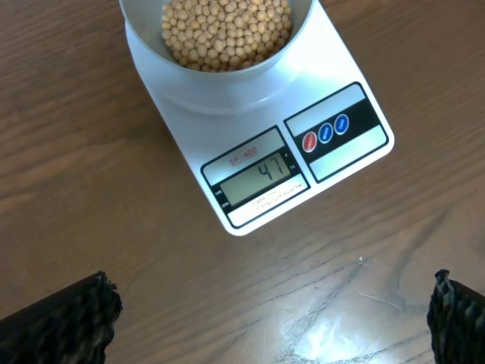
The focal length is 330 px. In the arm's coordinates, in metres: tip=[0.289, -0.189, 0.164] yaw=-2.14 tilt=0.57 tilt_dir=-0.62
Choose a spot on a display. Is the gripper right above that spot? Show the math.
Display: pixel (270, 170)
Going straight down, the gripper lands at: (268, 247)
Error right in the picture ≈ 0.001 m
Error up in the picture ≈ 0.060 m
Picture right, in the arm's axes = (cos(yaw), sin(yaw)) = (cos(-2.14), sin(-2.14)) = (-0.539, -0.842)
Picture up, in the arm's axes = (-sin(yaw), cos(yaw)) = (0.842, -0.539)
Move = error right · picture right + error up · picture up = 0.001 · (-0.539, -0.842) + 0.060 · (0.842, -0.539) = (0.050, -0.033) m
Target = tip + move = (0.289, -0.189) + (0.050, -0.033) = (0.339, -0.222) m
Distance to move = √(0.050² + (-0.033)²) = 0.060 m
Lined up (within 0.02 m)? 0.060 ≥ 0.02, so no
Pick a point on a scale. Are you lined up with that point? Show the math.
Scale: pixel (279, 127)
Going straight down, the gripper lands at: (268, 247)
Error right in the picture ≈ 0.008 m
Error up in the picture ≈ 0.092 m
Picture right, in the arm's axes = (cos(yaw), sin(yaw)) = (cos(-2.14), sin(-2.14)) = (-0.539, -0.842)
Picture up, in the arm's axes = (-sin(yaw), cos(yaw)) = (0.842, -0.539)
Move = error right · picture right + error up · picture up = 0.008 · (-0.539, -0.842) + 0.092 · (0.842, -0.539) = (0.073, -0.056) m
Target = tip + move = (0.289, -0.189) + (0.073, -0.056) = (0.362, -0.245) m
Distance to move = √(0.073² + (-0.056)²) = 0.092 m
Lined up (within 0.02 m)? 0.092 ≥ 0.02, so no
